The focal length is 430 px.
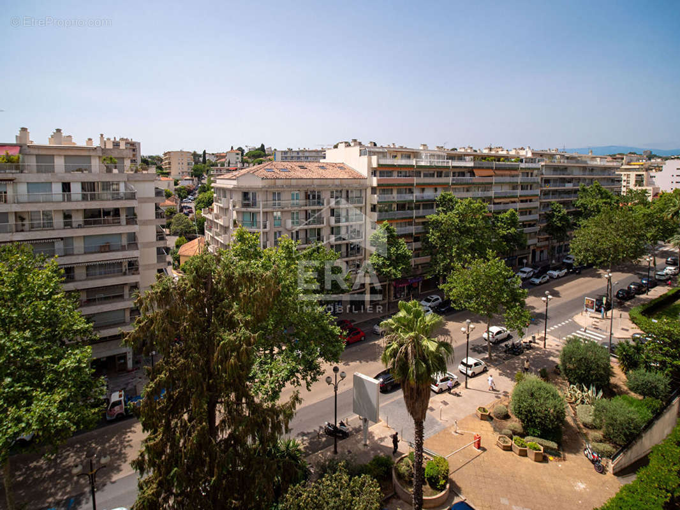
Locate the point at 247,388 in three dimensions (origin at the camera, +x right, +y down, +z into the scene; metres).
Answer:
(-3.47, 5.03, 16.08)

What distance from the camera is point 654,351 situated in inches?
1183

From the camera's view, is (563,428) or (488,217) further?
(488,217)

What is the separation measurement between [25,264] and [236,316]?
51.5ft

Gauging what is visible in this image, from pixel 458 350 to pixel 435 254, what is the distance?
50.2 ft

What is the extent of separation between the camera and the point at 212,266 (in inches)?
664

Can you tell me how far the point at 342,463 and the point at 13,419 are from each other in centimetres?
1396

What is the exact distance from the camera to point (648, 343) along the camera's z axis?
100ft

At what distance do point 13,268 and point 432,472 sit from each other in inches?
988

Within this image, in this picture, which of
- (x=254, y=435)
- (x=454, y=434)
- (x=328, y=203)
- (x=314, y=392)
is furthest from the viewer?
(x=328, y=203)

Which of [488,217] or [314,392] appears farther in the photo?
[488,217]

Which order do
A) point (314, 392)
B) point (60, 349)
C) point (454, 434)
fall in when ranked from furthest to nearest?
point (314, 392) > point (454, 434) > point (60, 349)

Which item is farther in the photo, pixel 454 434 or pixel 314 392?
pixel 314 392

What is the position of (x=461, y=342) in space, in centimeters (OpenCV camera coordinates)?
(1119, 808, 3931)

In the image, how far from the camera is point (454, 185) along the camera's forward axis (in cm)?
5588

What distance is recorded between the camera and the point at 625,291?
51.4 meters

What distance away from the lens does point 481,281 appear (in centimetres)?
3512

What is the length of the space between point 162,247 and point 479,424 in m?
28.6

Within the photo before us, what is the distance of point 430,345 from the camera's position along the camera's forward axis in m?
17.2

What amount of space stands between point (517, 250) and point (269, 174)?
4223 centimetres

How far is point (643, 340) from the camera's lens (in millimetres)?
33906

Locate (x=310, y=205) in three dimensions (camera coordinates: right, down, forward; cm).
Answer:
(-305, -519, 4481)

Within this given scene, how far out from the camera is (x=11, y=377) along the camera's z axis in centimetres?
1944
